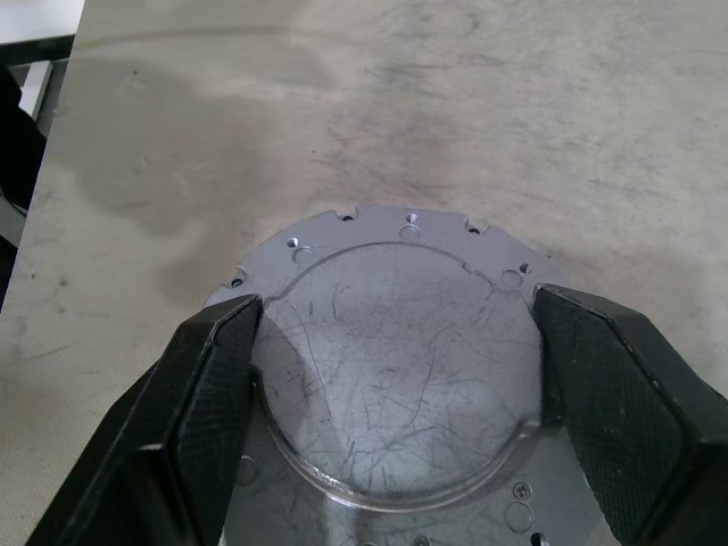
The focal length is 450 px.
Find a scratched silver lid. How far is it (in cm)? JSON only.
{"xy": [398, 349], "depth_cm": 9.2}
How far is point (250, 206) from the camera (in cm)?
16.3
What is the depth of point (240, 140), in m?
0.181
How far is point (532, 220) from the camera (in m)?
0.149
